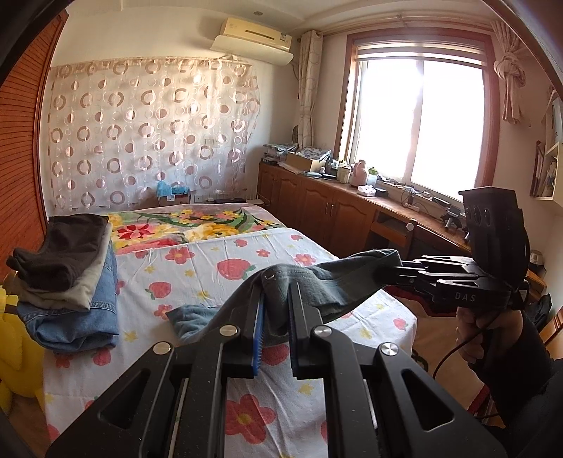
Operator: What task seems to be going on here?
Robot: A gripper seems to be handling a grey-green piece of clothing on a table or bed, perhaps to fold it.
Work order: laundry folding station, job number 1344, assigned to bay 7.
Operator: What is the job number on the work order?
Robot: The job number is 1344.
Operator: Of the two, the surface at (332, 63) and the surface at (426, 94), which is closest to the camera?
Robot: surface at (426, 94)
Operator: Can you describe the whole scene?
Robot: A black gripper is holding a grey-green garment over a surface covered with a white sheet printed with red fruit and flowers, with a pile of folded clothes on the left. Behind it are a patterned curtain, an air conditioner, and a bright window above a long wooden counter with brown cabinets. A hand in a dark sleeve is visible at the right.
Operator: am i right that the strawberry-print sheet located at (210, 267) is further from camera than the surface at (388, 179)
Robot: no
Operator: Estimate how far the strawberry-print sheet located at (210, 267) lies from the surface at (426, 94) in the physical scene. Give it in feet.
Robot: 6.3
Operator: Depth of the surface at (181, 171) minus depth of the surface at (336, 275)? Give it in feet.
Robot: 5.5
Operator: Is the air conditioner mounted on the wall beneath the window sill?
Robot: No, it's high up near the ceiling.
